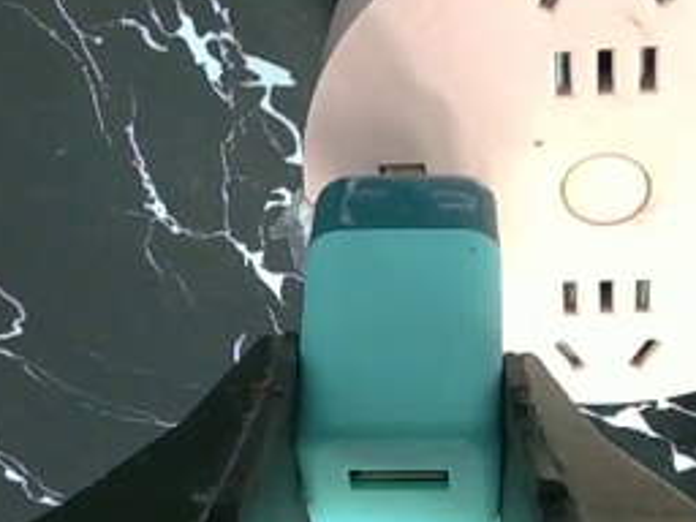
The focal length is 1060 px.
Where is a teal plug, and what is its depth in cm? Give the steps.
Pixel: (401, 308)
Edges: (300, 377), (501, 377)
Apparent size = 501 − 300 = 201 px
Actual size ≈ 2.4 cm
Distance from the camera = focal length × actual size ÷ apparent size = 1060 × 2.4 ÷ 201 = 12.7 cm
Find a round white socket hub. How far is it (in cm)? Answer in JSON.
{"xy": [618, 23], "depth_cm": 15.4}
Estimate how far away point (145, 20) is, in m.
0.193
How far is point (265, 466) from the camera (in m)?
0.099
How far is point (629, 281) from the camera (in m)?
0.184
